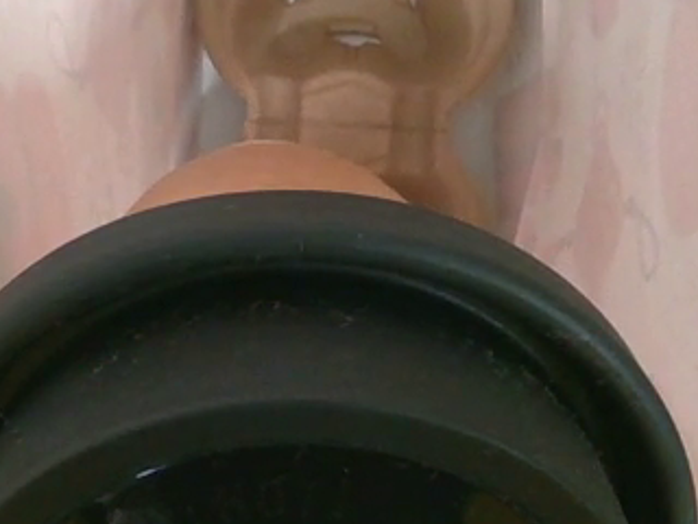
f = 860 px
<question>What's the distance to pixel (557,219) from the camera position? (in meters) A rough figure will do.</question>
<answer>0.26 m</answer>
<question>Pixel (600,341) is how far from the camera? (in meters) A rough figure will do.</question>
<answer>0.08 m</answer>
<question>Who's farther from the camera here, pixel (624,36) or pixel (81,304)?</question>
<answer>pixel (624,36)</answer>
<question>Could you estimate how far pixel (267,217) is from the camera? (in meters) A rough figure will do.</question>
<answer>0.08 m</answer>
